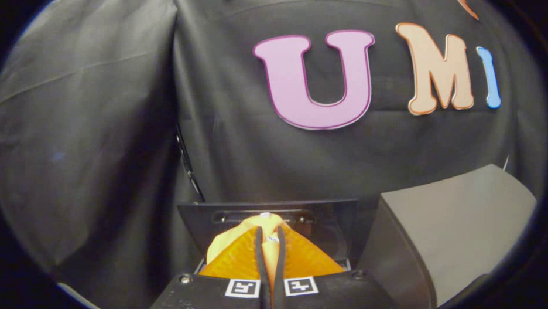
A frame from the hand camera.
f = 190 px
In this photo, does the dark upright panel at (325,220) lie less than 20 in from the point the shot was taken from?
yes
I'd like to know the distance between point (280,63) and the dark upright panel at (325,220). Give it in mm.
About 442 mm apart.
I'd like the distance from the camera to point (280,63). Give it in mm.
Estimated at 458 mm.
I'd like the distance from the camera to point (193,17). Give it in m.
Around 0.407 m.
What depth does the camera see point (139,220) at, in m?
0.412 m.
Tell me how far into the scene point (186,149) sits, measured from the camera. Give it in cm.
It's about 56.1 cm away.
